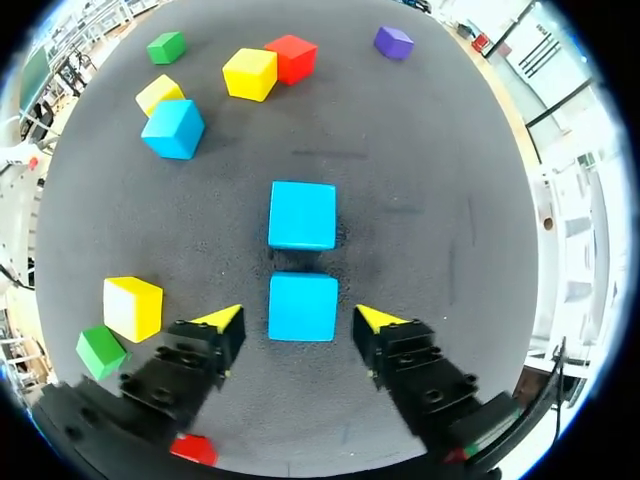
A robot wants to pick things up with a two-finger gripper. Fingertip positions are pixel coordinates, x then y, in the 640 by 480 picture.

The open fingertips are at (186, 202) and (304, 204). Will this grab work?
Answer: No

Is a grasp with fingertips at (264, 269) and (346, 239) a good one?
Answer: No

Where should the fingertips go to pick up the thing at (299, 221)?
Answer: [[252, 221], [346, 225]]

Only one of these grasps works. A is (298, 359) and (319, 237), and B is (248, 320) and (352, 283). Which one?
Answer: B

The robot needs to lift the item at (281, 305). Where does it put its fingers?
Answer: [[251, 300], [346, 301]]

